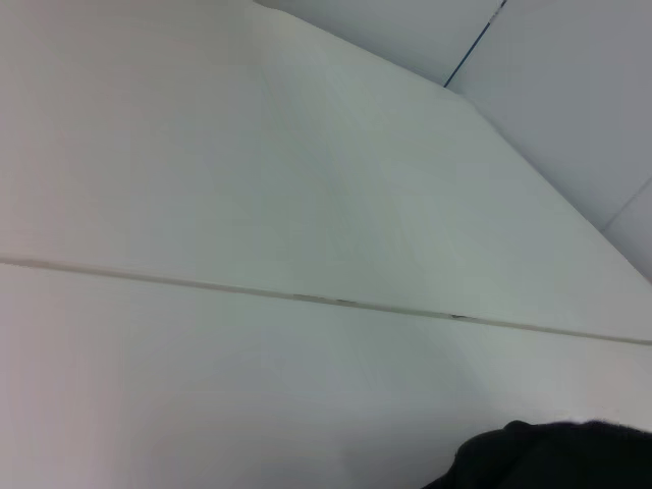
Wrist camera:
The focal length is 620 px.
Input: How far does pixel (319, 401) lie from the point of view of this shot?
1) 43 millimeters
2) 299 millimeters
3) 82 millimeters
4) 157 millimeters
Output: 2
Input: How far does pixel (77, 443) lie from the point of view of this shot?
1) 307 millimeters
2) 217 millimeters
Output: 2
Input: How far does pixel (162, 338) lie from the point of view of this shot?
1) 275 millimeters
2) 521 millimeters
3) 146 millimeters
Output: 1
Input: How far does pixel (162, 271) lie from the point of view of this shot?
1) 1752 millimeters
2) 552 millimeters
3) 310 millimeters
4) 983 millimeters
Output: 3
